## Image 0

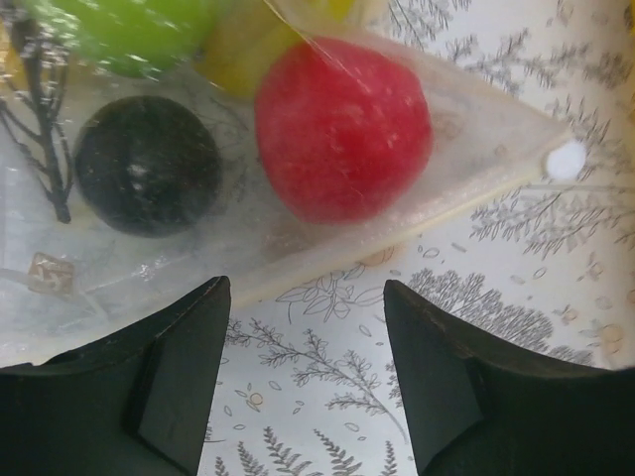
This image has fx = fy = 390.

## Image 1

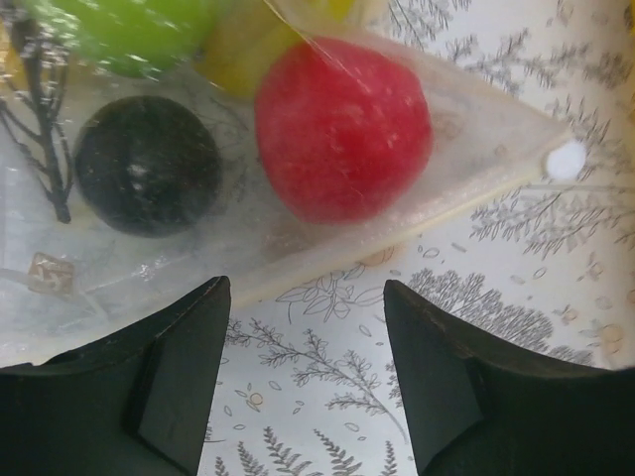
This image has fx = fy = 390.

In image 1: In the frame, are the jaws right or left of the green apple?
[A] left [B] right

[B]

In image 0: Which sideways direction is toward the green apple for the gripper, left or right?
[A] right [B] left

[B]

